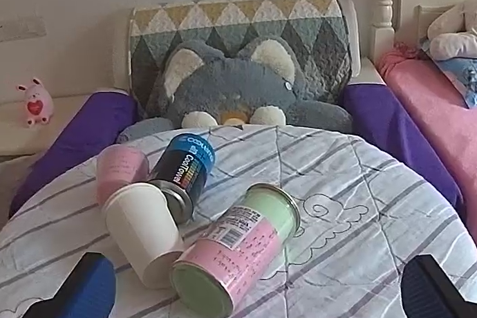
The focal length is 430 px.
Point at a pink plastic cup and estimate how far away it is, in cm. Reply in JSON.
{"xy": [119, 165], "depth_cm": 50.3}
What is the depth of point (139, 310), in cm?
37.0
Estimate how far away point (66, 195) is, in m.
0.538
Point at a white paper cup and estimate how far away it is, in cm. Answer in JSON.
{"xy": [139, 218], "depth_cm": 40.1}
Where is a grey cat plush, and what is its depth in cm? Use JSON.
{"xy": [204, 88], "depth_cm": 113.8}
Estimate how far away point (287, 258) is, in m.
0.425
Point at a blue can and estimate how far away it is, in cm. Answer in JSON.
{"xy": [181, 171], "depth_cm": 48.0}
